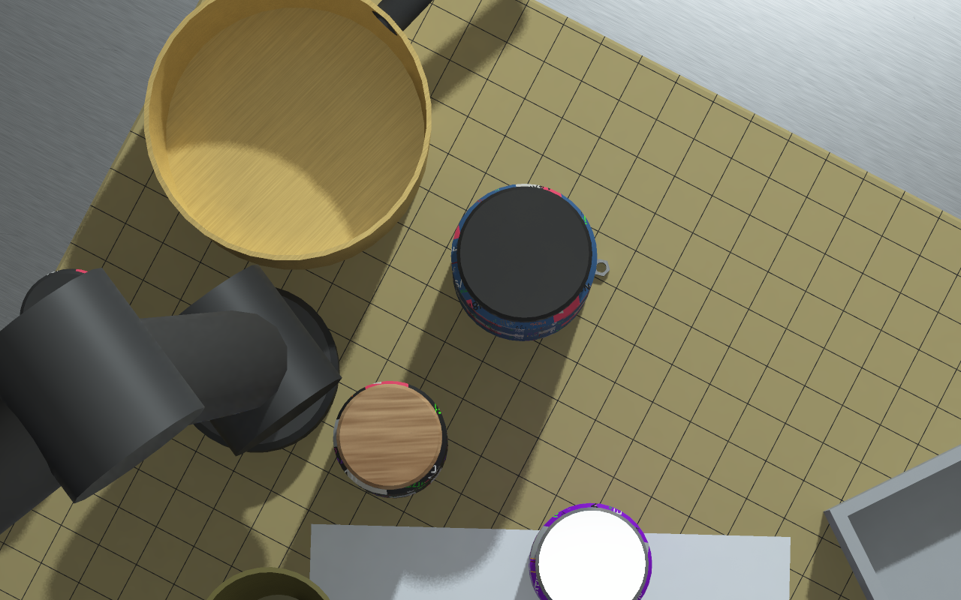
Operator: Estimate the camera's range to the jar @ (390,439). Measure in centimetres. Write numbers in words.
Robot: Two hundred twenty-three centimetres
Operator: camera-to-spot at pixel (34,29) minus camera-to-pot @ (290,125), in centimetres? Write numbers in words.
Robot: Eighty-seven centimetres
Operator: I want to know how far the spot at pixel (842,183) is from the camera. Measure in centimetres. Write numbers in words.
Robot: Two hundred thirty-five centimetres
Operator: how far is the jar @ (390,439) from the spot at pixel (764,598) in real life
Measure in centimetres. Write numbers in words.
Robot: Twenty-seven centimetres
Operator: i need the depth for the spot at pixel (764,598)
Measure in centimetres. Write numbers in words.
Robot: Two hundred thirty-three centimetres
